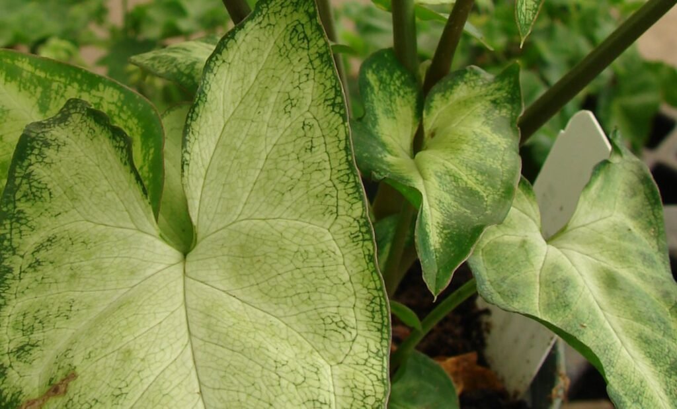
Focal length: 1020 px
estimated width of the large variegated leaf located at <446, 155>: 5.1 cm
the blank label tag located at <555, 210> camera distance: 40.5 cm
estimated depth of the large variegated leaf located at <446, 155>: 32.7 cm
